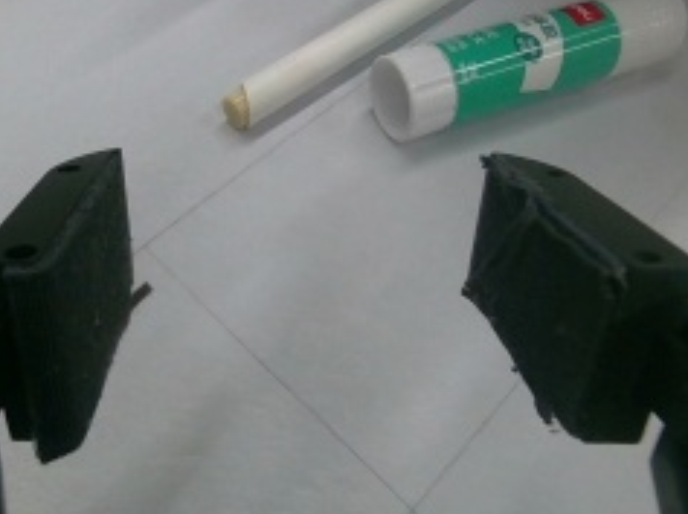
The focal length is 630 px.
Operator: Shifting the glue stick at (463,76) which way, left or right in the camera view, would widen the horizontal gap between it and the white stick at (344,45)?
Robot: right
Operator: Explaining to a person looking back at the camera: is the white stick at (344,45) on their right or left relative to the glue stick at (463,76)?
Robot: right
